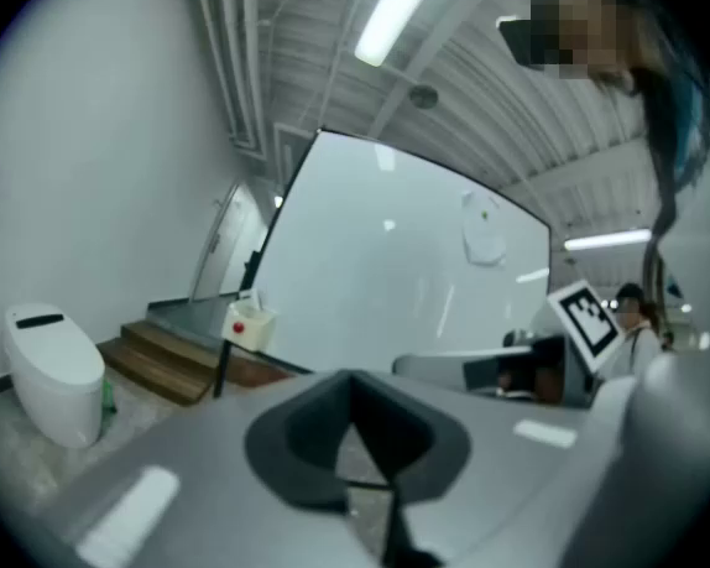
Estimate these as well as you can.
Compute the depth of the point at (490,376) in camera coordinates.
about 10.4 cm

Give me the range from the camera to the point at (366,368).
about 56.4 cm

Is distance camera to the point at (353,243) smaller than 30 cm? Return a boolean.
false

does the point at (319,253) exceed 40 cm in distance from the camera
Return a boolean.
true

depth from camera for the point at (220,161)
about 173.1 cm

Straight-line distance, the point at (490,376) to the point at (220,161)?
about 285.7 cm

